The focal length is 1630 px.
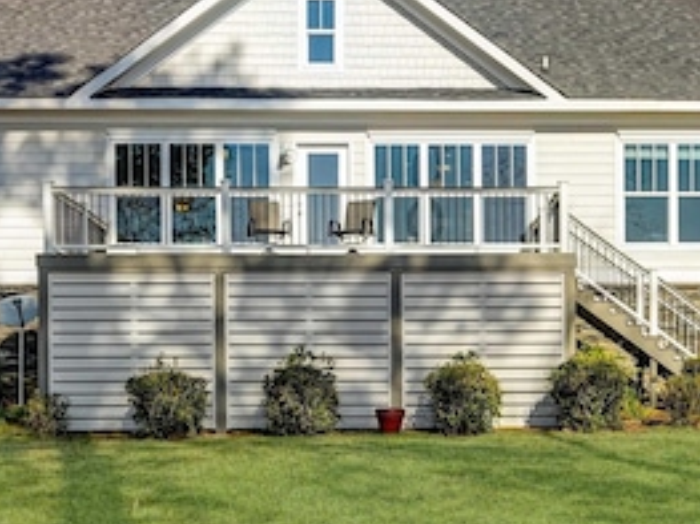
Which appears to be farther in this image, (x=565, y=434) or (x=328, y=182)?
(x=328, y=182)

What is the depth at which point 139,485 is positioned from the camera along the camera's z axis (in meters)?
15.3

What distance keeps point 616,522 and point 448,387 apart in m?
6.27

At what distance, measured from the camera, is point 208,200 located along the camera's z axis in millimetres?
23795

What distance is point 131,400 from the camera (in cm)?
1953

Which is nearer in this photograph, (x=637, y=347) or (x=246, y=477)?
(x=246, y=477)

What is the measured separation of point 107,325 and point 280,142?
16.5 ft

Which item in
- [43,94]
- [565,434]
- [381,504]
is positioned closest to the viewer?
[381,504]

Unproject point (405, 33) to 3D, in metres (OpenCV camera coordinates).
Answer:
(0.82, -3.37, 23.84)

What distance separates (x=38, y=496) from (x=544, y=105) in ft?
36.5

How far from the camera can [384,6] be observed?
2386 centimetres

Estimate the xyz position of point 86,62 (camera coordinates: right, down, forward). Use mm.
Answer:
(-4035, -3069, 25198)

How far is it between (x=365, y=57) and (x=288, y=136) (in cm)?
163

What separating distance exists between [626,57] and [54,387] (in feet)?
34.2

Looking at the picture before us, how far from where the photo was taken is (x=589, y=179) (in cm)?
2400

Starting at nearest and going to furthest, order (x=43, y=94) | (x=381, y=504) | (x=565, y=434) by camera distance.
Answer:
(x=381, y=504)
(x=565, y=434)
(x=43, y=94)

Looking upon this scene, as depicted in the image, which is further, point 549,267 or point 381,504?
point 549,267

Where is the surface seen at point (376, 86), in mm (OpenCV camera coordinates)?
(391, -2572, 23782)

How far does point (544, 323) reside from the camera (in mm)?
20141

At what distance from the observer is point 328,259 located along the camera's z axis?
20.1m

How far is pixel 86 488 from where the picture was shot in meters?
15.2

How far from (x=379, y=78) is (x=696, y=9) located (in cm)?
619

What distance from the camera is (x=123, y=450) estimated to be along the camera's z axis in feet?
59.0
